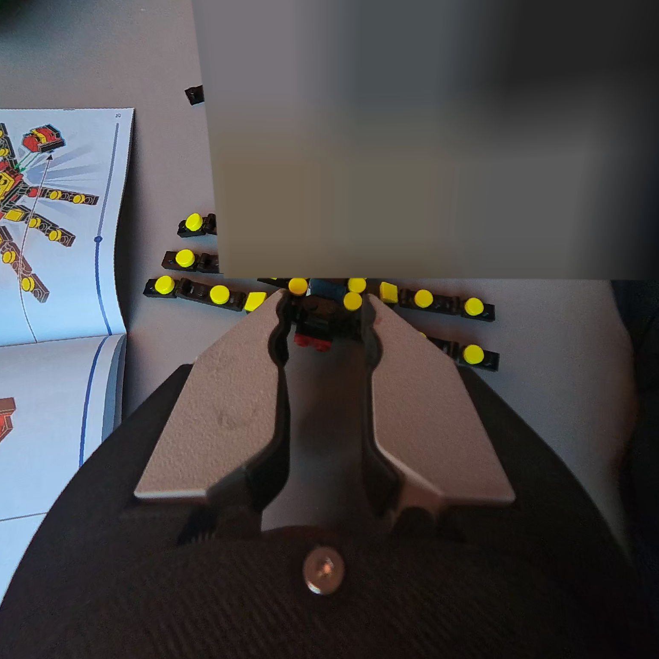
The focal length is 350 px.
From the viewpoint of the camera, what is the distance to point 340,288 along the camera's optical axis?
0.151 meters

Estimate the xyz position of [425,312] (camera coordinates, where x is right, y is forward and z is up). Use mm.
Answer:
(48, 171, 9)

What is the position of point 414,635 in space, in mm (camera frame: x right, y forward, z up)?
(11, 44, -39)

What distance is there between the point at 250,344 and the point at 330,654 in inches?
2.88

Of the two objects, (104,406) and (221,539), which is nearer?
(221,539)

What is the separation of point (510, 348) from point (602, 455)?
0.200 feet

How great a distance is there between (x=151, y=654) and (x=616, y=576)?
0.066 metres

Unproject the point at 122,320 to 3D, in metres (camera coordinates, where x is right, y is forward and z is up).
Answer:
(-0.090, 0.150, 0.004)

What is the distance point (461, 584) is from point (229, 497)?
41 mm

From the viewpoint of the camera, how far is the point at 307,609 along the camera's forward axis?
0.046 meters

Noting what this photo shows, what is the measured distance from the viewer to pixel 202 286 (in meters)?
0.153

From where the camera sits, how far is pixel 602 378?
17.0 cm

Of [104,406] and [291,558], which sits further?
[104,406]

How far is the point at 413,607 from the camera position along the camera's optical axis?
0.152 ft

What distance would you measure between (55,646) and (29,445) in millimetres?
104

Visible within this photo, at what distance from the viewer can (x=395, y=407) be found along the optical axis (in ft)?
0.267

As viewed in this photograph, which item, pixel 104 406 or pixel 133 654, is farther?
pixel 104 406

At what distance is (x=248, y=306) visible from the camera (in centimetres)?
15.2

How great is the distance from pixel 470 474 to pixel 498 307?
5.13 inches

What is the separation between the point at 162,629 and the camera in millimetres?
44

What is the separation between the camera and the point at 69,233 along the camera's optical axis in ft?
0.491
